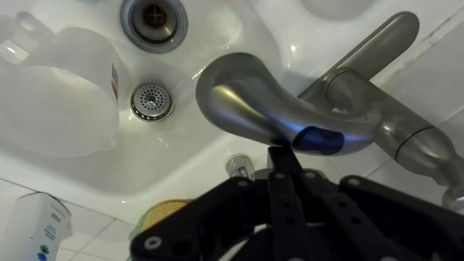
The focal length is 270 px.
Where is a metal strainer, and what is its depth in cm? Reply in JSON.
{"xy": [150, 100], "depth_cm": 53.8}
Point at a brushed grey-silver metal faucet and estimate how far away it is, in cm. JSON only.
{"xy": [247, 104], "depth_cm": 15.8}
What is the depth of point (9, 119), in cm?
31.3
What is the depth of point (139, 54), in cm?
50.8
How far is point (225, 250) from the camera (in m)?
0.111
